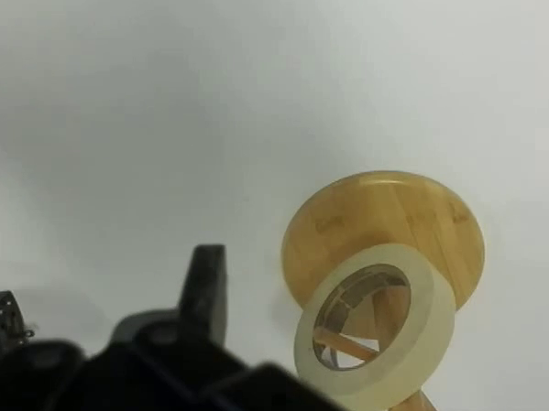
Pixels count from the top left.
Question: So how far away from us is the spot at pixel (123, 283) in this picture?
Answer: 59.0cm

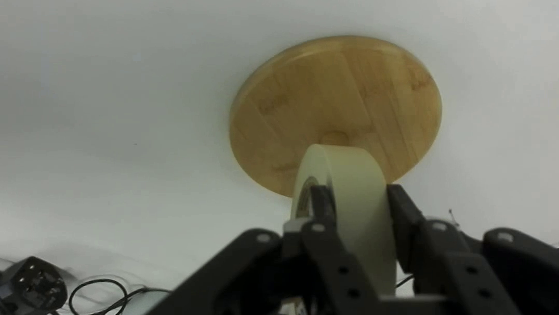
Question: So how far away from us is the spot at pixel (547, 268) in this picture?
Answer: 10.3cm

